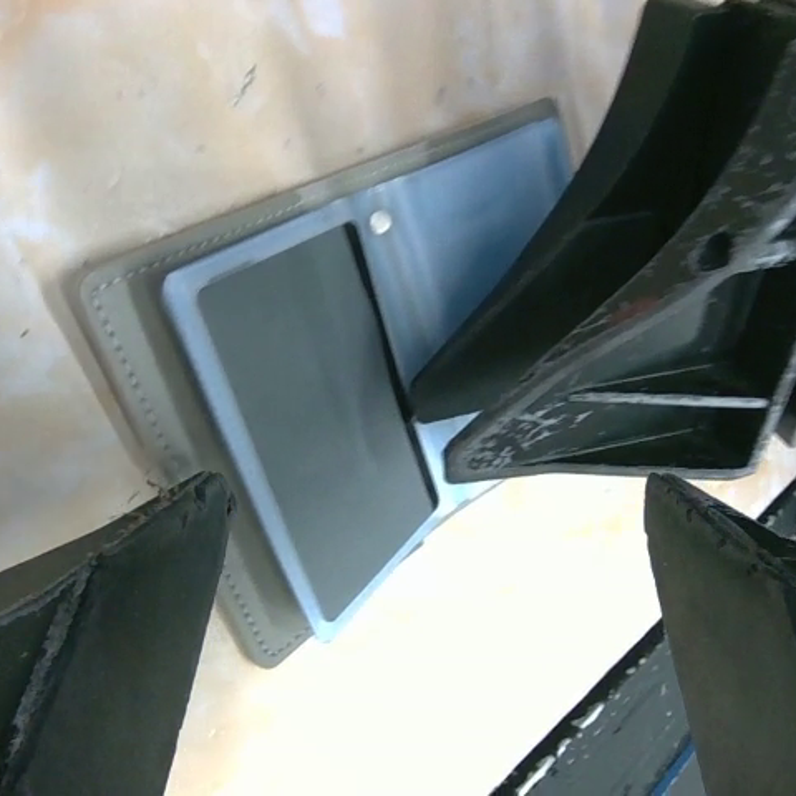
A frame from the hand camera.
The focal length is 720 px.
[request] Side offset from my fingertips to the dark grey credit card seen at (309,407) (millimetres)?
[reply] It comes to 31 mm left.
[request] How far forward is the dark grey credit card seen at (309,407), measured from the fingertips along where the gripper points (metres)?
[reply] 0.031 m along the approach axis.
